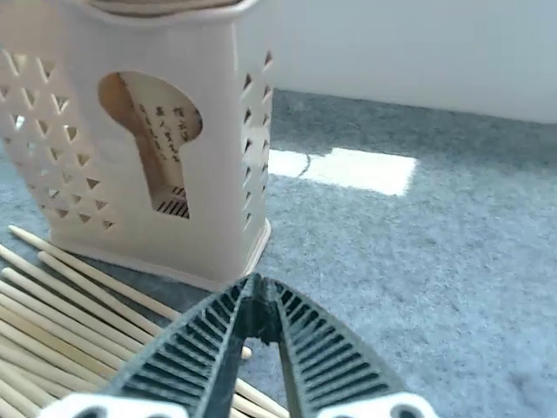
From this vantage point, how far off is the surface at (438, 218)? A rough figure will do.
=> 0.30 meters.
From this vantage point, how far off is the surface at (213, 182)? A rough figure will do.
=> 0.19 meters.
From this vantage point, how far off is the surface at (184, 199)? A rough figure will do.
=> 0.21 meters.
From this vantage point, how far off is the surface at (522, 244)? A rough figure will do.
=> 0.29 meters.
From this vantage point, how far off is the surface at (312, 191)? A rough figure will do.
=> 0.32 meters.
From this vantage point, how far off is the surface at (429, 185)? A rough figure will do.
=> 0.33 meters.
